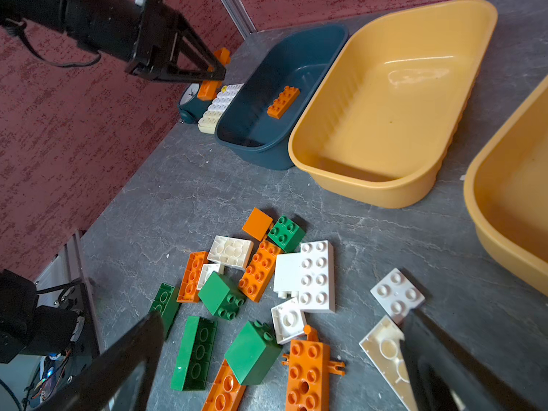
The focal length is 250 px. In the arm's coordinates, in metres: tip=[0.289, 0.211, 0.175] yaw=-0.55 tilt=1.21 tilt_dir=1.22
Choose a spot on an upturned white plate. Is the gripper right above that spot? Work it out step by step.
Upturned white plate: at (382, 348)
Spot straight below the gripper: (373, 371)
Gap right in the picture ≈ 0.014 m
Gap up in the picture ≈ 0.012 m
Picture right, in the arm's axes = (cos(yaw), sin(yaw)) = (cos(-0.55), sin(-0.55)) = (0.853, -0.523)
Picture up, in the arm's axes = (-sin(yaw), cos(yaw)) = (0.523, 0.853)
Move = gap right × picture right + gap up × picture up = 0.014 × (0.853, -0.523) + 0.012 × (0.523, 0.853) = (0.018, 0.003) m
New position = tip + move = (0.289, 0.211) + (0.018, 0.003) = (0.307, 0.214) m
Distance to move = √(0.018² + 0.003²) = 0.018 m
Lined up (within 0.02 m)? 0.018 < 0.02, so yes
